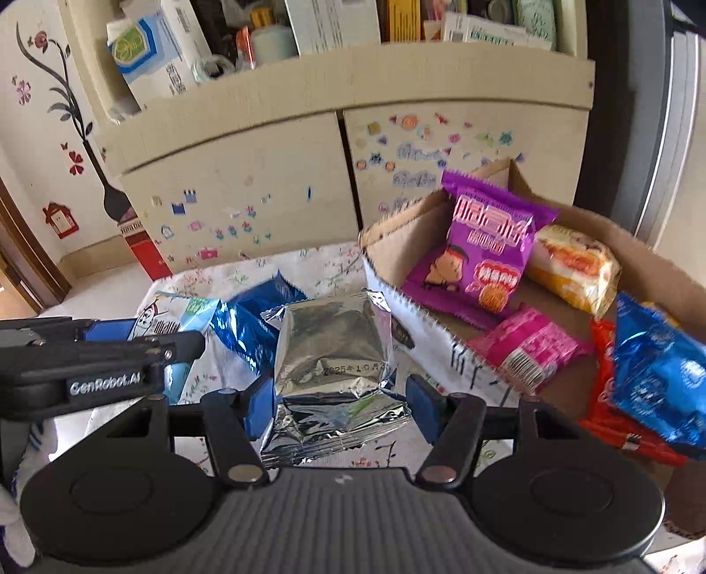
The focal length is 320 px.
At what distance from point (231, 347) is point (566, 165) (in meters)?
0.38

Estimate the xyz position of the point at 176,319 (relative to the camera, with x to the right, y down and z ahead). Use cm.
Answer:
(-10.6, 1.1, 19.0)

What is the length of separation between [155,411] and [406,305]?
0.15 m

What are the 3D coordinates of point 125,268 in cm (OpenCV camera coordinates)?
(-78.4, -12.0, 99.5)

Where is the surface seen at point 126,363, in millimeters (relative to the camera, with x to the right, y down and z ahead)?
(-85, 24, 107)

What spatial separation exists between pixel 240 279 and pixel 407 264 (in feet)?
0.65

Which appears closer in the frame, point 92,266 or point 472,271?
point 472,271

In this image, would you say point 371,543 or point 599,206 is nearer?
point 371,543

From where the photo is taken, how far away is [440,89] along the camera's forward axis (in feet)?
0.79

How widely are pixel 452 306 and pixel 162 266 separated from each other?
61.2cm

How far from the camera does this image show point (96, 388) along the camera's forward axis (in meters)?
0.09

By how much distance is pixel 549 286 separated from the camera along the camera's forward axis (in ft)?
0.76

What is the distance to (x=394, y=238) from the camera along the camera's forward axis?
8.83 inches

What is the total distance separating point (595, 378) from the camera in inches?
6.82

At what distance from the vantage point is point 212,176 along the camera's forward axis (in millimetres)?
308

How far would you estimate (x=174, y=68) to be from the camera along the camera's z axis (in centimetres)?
23.5

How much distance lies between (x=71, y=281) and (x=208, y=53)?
4.140ft

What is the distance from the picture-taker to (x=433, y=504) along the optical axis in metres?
0.05

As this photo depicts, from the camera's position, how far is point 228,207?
0.34 metres

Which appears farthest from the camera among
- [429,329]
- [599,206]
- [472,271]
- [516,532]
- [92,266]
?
[92,266]

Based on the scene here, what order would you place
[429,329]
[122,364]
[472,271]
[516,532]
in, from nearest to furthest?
[516,532] < [122,364] < [429,329] < [472,271]

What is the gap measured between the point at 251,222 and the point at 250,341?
0.17 meters

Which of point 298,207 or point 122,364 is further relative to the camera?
point 298,207
